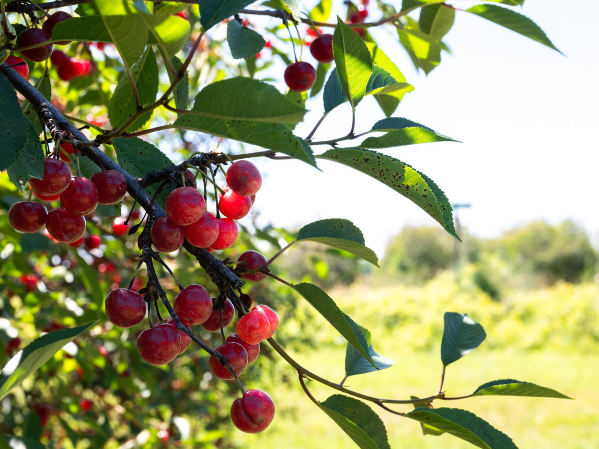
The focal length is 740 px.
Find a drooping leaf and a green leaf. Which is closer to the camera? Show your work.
Drooping leaf: pixel (473, 431), depth ≈ 34.8 cm
Green leaf: pixel (251, 133), depth ≈ 30.6 cm
Depths: 30.6 < 34.8
Closer to the camera: green leaf
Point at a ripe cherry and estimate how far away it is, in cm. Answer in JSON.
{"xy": [252, 411], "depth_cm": 35.4}
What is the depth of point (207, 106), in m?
0.30
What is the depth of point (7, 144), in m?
0.32
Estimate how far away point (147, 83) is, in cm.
40.3
